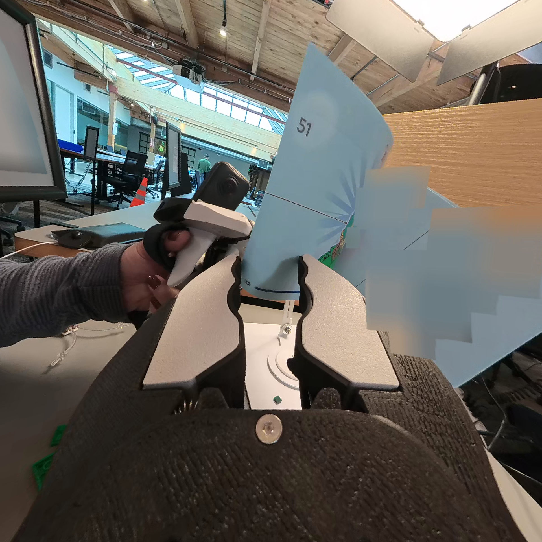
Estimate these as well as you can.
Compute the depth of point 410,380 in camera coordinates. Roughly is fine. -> 6 cm
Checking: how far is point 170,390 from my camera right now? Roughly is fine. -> 6 cm
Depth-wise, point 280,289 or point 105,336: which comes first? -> point 280,289
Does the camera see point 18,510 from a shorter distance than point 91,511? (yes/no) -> no
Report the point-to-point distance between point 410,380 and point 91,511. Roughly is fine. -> 7 cm
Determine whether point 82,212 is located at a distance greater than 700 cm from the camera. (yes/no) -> no
